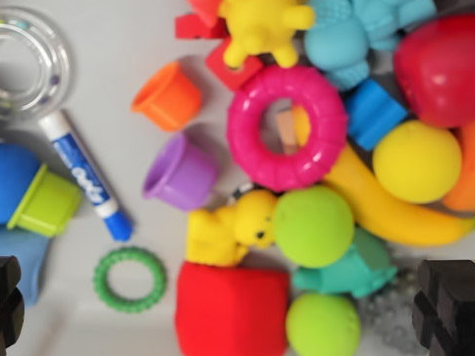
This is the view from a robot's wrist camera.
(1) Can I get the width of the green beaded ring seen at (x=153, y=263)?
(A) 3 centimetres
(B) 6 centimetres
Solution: B
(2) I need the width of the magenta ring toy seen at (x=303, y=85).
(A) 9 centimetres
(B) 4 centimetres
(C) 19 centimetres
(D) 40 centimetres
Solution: A
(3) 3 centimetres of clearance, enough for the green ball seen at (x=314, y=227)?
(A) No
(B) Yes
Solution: A
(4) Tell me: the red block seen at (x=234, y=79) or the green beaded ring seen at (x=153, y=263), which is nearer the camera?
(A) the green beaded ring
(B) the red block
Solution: B
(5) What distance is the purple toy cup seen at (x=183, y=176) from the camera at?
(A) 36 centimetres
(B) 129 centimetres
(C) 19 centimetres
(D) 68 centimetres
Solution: A
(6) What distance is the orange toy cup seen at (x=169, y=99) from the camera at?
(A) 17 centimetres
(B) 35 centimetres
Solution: B
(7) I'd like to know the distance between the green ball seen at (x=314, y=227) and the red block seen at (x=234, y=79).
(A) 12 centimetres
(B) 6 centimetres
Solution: A
